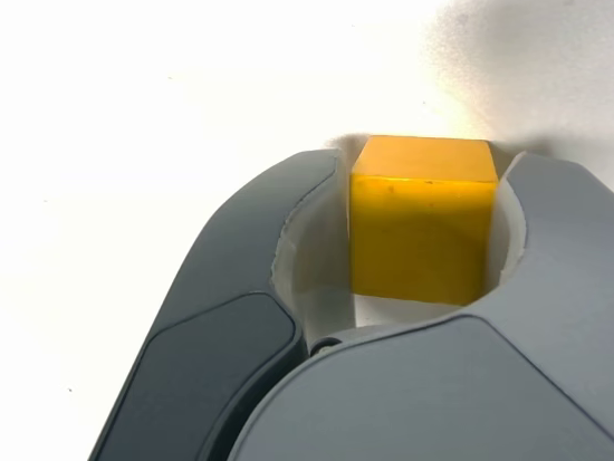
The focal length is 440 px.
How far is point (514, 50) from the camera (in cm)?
13.0
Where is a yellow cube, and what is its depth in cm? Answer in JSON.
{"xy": [421, 199], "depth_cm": 11.3}
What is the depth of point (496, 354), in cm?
5.9
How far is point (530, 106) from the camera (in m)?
0.136
